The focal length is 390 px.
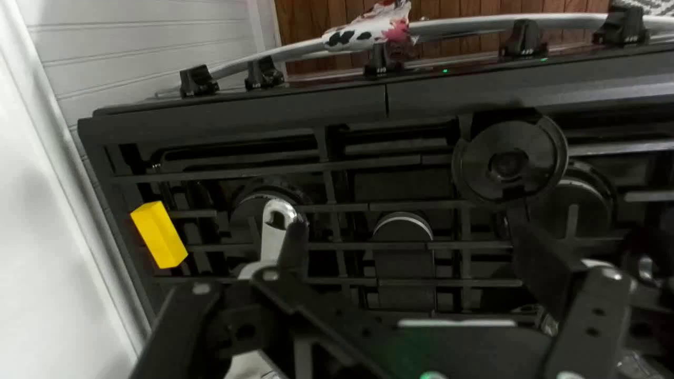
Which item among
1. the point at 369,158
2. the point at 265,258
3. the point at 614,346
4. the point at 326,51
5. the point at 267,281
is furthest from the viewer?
the point at 326,51

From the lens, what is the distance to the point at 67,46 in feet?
1.80

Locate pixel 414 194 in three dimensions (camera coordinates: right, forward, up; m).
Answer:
(0.084, 0.430, -0.004)

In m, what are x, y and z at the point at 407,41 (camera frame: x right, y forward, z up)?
(0.089, 0.505, 0.196)

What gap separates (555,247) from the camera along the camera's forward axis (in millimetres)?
133

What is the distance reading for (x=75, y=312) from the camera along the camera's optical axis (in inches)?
21.74

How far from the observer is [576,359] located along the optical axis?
0.241ft

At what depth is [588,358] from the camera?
7.4 cm

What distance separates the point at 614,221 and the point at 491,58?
208 mm

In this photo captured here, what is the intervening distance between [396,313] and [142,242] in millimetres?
346

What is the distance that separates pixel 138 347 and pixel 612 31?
0.78 meters

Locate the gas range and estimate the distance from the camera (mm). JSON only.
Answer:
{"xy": [237, 116], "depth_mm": 416}

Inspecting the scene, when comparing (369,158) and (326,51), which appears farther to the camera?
(326,51)

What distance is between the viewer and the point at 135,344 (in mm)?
643

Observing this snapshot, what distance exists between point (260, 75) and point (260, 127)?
96 millimetres

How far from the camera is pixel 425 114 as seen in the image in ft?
1.23

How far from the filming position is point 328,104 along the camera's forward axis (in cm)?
39.1

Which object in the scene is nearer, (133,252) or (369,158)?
(369,158)
